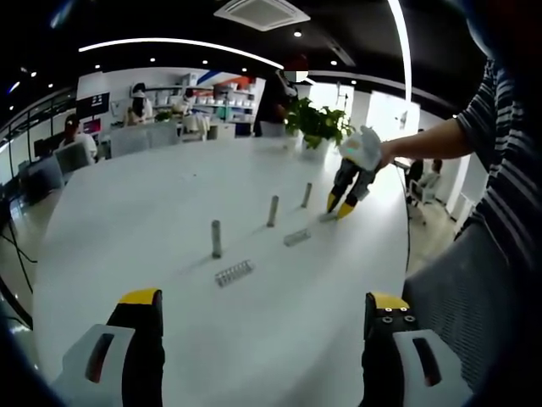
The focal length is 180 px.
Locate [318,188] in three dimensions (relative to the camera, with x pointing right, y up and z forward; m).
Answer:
(0.154, 0.068, 0.531)

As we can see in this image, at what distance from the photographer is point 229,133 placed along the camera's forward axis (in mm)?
3083

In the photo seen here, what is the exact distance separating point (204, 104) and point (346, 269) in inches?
214.39

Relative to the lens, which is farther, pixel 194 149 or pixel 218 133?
pixel 218 133

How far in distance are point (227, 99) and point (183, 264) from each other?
423.3 cm

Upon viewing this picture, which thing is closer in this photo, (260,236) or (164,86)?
(260,236)

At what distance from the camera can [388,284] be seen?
0.222m

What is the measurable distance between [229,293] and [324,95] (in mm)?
6118

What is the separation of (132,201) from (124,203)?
2.4 cm

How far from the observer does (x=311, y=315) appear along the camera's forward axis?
0.180m

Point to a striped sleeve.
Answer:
(481, 116)

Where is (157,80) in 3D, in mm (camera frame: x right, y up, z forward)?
(-3111, 3685, 3373)

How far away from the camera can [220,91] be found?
316.3 cm

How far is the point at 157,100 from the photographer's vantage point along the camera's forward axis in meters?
3.591

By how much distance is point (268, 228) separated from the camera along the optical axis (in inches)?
12.81

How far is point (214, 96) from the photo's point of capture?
3.200 meters

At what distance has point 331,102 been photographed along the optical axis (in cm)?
460.1

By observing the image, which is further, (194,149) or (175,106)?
(175,106)
